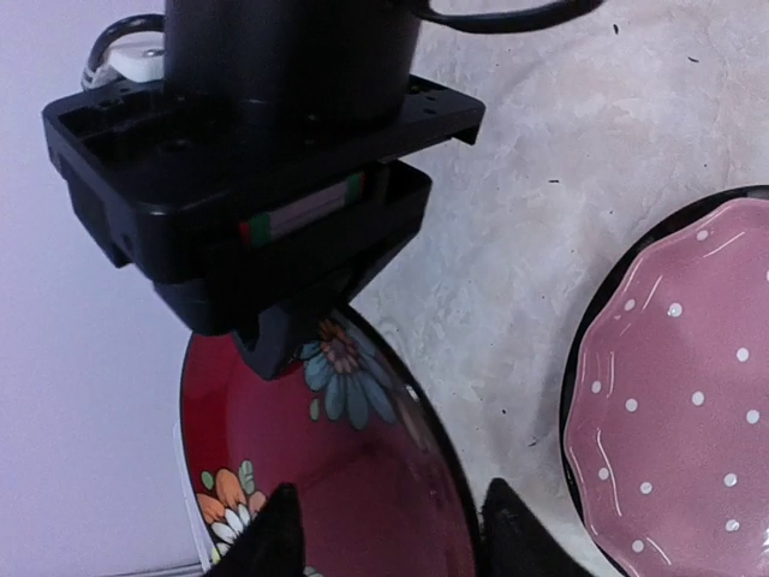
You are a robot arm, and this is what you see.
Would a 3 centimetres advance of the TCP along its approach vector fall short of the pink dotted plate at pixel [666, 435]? Yep
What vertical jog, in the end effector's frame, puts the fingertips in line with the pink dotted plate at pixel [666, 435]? Down: 4.8 centimetres
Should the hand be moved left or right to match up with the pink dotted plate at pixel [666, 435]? right
